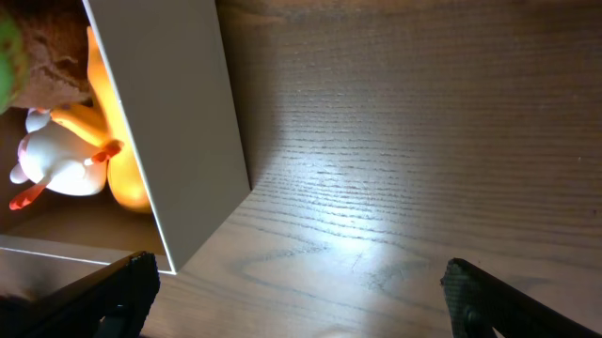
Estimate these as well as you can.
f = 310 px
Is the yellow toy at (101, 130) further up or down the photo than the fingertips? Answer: up
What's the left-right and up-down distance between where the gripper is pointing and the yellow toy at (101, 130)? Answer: left 12.8 cm and up 1.2 cm
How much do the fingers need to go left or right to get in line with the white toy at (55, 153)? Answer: left 15.5 cm
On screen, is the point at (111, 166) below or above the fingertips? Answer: above
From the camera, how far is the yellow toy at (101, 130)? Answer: 19.6 cm
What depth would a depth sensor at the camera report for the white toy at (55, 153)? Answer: 19.2 cm
